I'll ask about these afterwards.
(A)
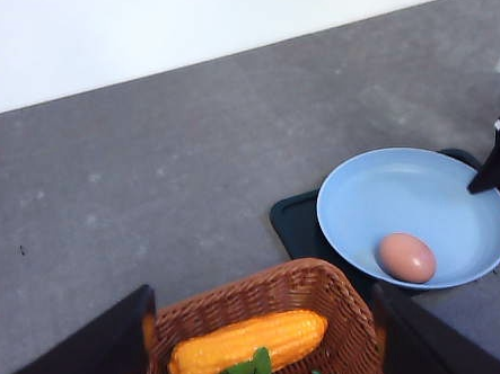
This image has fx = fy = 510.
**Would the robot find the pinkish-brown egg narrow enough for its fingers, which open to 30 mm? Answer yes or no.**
no

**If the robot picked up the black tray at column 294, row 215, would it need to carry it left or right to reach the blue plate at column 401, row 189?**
right

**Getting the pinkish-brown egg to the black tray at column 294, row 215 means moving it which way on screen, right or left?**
left

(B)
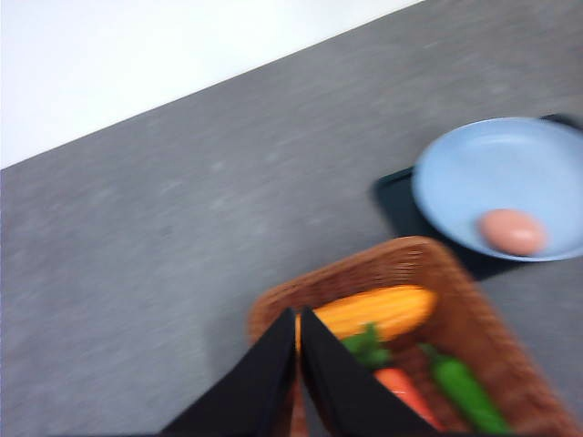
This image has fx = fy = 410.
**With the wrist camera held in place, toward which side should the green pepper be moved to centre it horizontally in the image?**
left

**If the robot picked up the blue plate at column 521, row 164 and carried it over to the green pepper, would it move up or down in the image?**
down

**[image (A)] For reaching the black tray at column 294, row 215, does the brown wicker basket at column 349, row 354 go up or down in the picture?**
up

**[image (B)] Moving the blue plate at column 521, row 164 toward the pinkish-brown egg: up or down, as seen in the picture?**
down

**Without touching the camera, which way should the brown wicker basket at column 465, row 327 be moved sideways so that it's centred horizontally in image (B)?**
left

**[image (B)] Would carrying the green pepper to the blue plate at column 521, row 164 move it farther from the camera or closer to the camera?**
farther

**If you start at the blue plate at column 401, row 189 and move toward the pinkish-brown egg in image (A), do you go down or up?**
down

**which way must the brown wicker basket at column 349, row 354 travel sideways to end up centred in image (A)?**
left

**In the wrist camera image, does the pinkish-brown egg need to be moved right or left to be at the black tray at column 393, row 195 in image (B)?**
left

